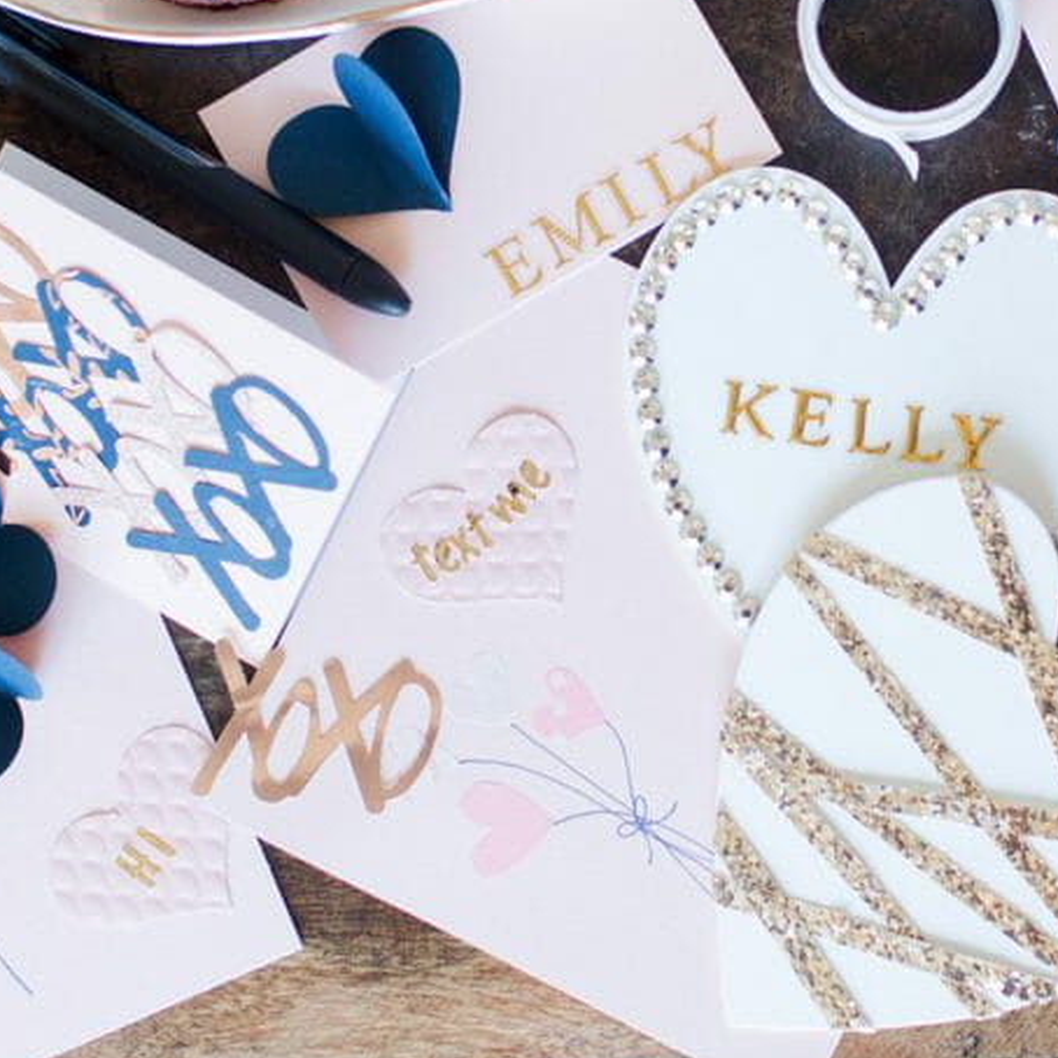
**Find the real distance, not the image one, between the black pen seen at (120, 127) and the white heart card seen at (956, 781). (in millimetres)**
234 millimeters

